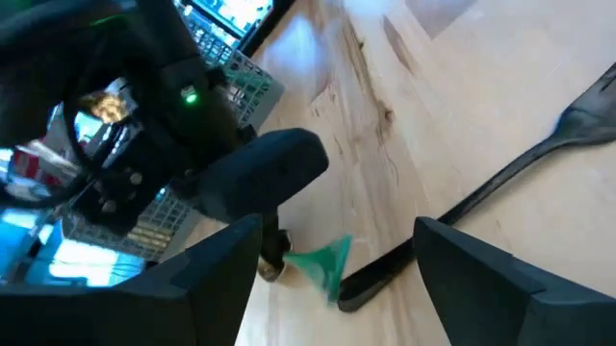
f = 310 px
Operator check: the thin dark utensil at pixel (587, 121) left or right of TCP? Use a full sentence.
With the gripper as reference, the thin dark utensil at pixel (587, 121) sits to the right.
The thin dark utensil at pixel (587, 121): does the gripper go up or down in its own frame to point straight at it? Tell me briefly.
You'd move up.
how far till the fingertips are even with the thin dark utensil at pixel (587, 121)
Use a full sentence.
Depth-wise, along the approach, the thin dark utensil at pixel (587, 121) lies in front of the fingers by 0.8 in.
